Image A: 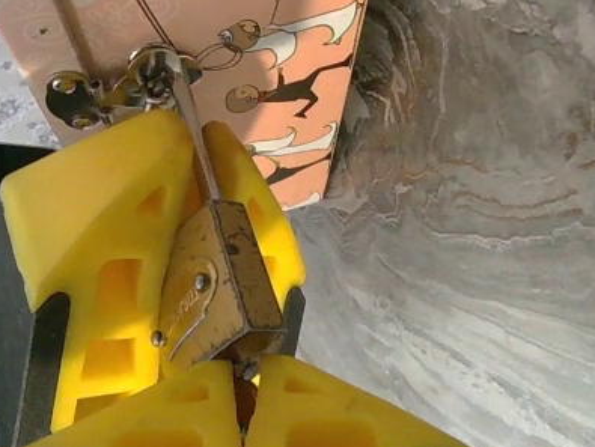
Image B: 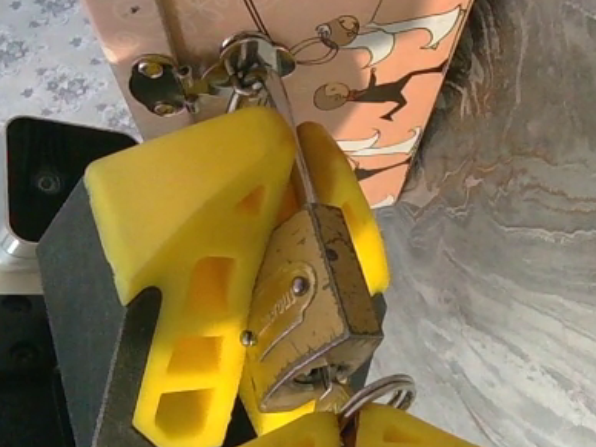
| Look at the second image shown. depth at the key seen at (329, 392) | 0.11 m |
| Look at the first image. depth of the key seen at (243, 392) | 0.08 m |
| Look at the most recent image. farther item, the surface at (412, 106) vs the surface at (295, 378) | the surface at (412, 106) |
